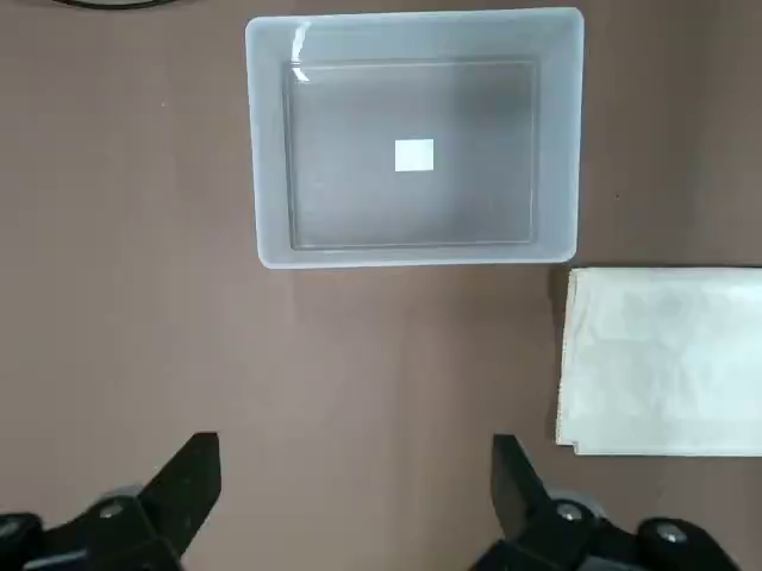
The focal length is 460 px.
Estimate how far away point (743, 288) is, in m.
0.553
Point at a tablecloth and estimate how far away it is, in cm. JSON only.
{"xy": [661, 358], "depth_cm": 56.8}
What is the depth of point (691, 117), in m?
0.539
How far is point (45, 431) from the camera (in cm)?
60.8
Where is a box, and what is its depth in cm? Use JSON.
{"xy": [270, 156], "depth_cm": 49.7}
